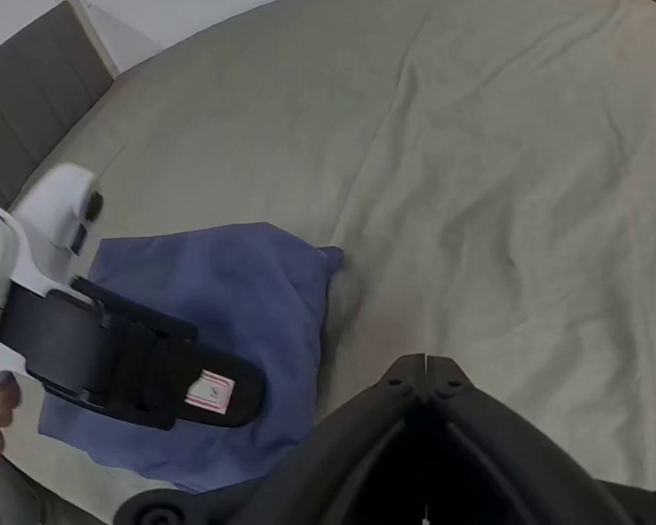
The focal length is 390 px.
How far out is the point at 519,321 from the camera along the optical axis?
20.2cm

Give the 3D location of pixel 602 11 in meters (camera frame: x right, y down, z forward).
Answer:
(0.369, -0.345, 0.356)

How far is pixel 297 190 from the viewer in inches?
13.69

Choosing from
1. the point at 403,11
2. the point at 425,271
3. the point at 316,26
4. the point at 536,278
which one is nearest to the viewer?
the point at 536,278

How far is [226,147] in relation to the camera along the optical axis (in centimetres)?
45.6

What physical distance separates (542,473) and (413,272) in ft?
0.655

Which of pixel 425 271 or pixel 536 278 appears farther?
pixel 425 271

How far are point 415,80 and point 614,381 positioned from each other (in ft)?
1.181

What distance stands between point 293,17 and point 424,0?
1.067 ft

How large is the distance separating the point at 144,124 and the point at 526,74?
0.645 meters

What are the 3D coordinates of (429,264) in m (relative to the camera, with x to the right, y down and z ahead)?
(0.066, 0.002, 0.249)

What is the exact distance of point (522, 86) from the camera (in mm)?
318

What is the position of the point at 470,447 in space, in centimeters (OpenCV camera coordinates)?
(2.6, 3.8, 6.9)

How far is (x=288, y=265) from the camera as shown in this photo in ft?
0.773

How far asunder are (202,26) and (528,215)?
124.3 cm

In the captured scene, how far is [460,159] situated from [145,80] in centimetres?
95.1

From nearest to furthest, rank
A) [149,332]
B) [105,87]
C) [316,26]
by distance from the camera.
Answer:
1. [149,332]
2. [316,26]
3. [105,87]

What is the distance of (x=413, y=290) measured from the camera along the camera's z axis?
243 millimetres

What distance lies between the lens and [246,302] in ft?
0.749

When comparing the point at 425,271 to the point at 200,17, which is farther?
the point at 200,17

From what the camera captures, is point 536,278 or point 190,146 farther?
point 190,146

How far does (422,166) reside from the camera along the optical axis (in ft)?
0.999

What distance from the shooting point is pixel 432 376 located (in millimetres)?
95
